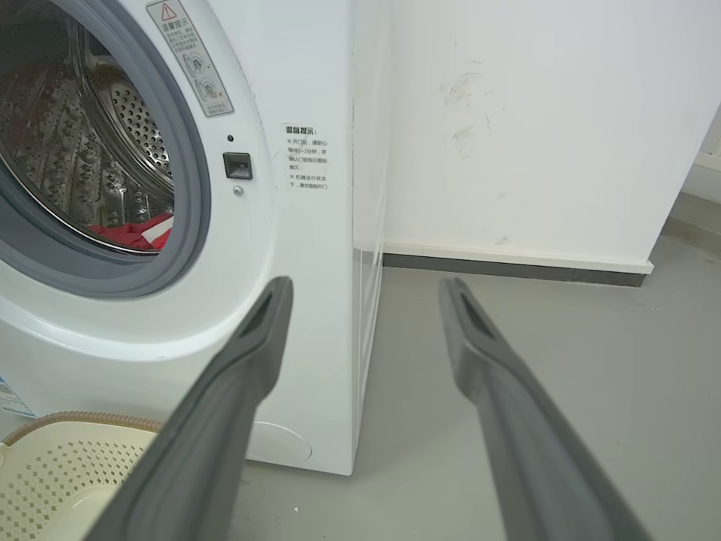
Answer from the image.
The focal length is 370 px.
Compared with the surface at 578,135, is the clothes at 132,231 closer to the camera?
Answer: yes
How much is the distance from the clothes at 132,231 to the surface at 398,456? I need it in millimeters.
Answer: It comes to 546 millimetres.
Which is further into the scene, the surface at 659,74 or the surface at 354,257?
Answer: The surface at 659,74 sits farther back.
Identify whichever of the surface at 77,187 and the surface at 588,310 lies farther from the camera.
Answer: The surface at 588,310 is the farther one.
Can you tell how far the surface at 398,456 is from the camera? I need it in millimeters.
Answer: I'd say 596 millimetres.
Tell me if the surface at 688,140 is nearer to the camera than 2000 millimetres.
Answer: yes
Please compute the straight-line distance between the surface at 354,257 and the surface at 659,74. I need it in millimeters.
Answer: It's about 766 millimetres.
